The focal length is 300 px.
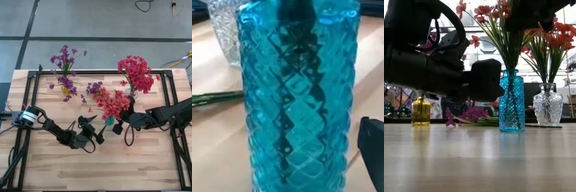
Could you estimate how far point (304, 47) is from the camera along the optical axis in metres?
0.117

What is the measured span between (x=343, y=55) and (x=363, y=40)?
30.0cm

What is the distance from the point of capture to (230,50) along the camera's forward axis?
0.334m

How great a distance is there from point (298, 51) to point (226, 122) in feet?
0.499

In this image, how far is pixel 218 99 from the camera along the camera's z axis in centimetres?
27.7

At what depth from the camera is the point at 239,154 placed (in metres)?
0.220

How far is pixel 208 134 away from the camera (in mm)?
239

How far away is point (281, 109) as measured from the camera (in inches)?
5.17

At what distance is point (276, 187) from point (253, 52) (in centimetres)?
7.2

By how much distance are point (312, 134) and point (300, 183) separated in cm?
2.9

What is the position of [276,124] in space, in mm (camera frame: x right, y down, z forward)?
(-5, 12, 136)

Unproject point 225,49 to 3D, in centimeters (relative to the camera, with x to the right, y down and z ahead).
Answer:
(-7.1, -5.3, 33.6)

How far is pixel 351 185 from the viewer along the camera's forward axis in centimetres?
19.7

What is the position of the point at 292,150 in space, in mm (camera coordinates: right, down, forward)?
(2, 25, 142)

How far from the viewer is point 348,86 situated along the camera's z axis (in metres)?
0.138

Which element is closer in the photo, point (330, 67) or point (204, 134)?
point (330, 67)

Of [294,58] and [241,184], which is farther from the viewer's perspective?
[241,184]

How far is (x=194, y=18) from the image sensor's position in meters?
0.508

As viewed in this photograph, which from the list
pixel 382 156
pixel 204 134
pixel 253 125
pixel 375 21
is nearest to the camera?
pixel 382 156

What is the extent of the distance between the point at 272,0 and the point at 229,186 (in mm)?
125

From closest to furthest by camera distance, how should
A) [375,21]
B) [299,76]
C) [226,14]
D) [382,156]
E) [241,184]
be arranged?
[382,156], [299,76], [241,184], [226,14], [375,21]

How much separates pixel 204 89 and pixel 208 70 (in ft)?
0.147

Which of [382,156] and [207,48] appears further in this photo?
[207,48]
